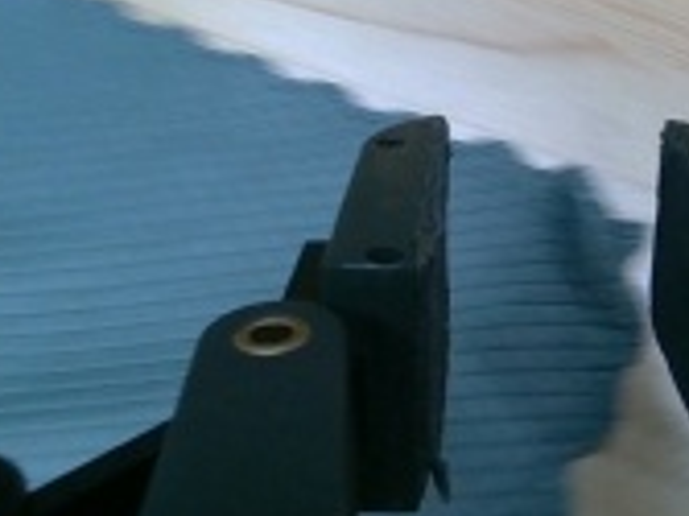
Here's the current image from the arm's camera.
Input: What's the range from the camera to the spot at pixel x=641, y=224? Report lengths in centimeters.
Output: I'd estimate 12.2 cm.
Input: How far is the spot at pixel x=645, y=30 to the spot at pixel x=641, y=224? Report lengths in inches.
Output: Approximately 1.3 in.
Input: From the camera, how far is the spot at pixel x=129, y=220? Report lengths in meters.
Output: Looks like 0.135 m.
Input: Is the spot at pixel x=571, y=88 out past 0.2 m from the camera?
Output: No
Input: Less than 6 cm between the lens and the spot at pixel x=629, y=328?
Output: No
